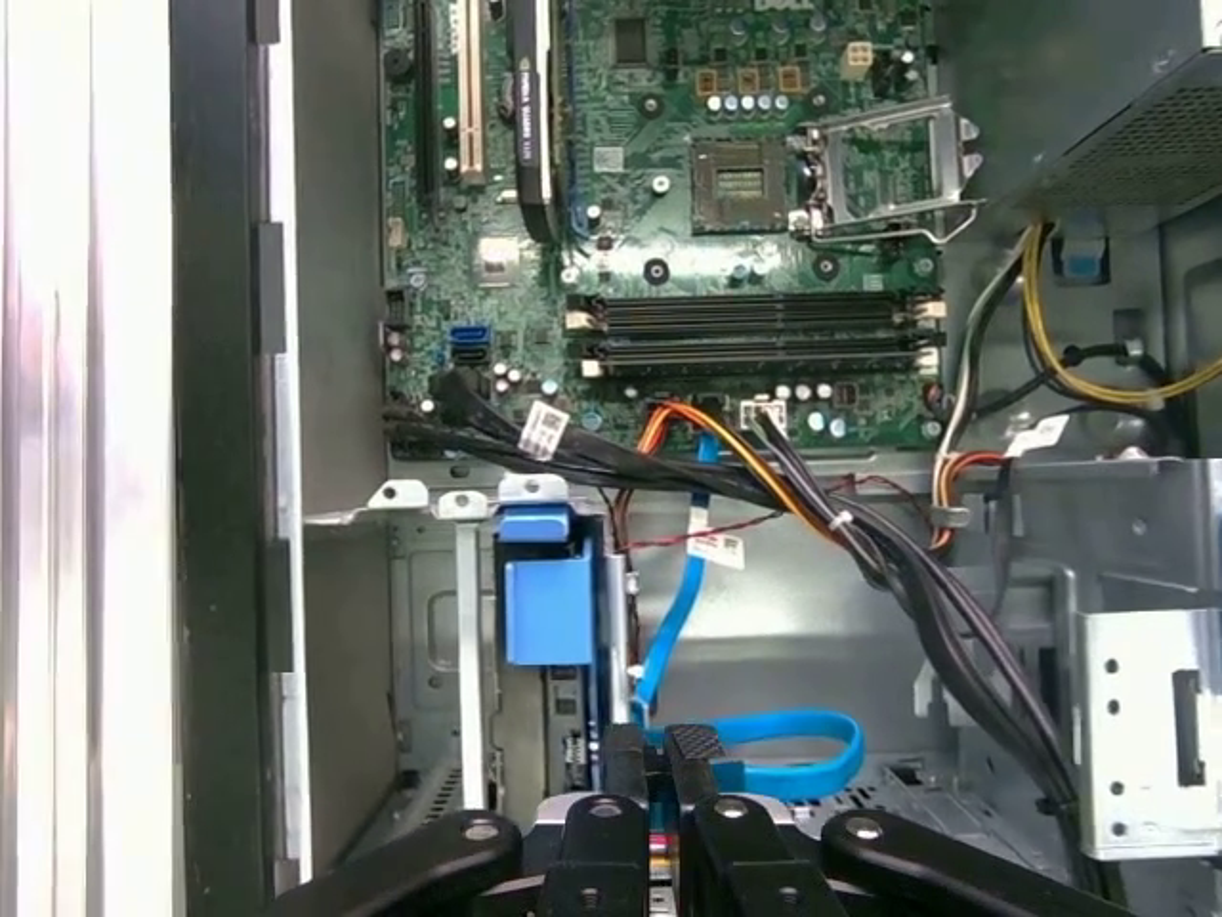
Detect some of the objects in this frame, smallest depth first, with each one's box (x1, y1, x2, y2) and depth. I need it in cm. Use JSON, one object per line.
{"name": "silver metal bracket", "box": [1075, 609, 1222, 860], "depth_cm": 18.4}
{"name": "blue plastic latch", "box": [498, 504, 571, 544], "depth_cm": 18.6}
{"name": "silver metal bracket", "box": [498, 474, 569, 504], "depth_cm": 19.0}
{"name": "blue plastic latch", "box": [504, 539, 596, 667], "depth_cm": 19.0}
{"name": "silver metal bracket", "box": [435, 491, 493, 522], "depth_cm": 19.0}
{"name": "silver metal bracket", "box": [306, 480, 430, 527], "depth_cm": 19.1}
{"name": "yellow cable", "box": [1022, 233, 1222, 407], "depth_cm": 30.7}
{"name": "green motherboard", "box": [382, 0, 941, 451], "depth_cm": 32.6}
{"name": "silver metal bracket", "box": [790, 96, 983, 245], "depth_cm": 33.0}
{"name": "CPU socket", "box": [691, 141, 789, 235], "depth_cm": 33.5}

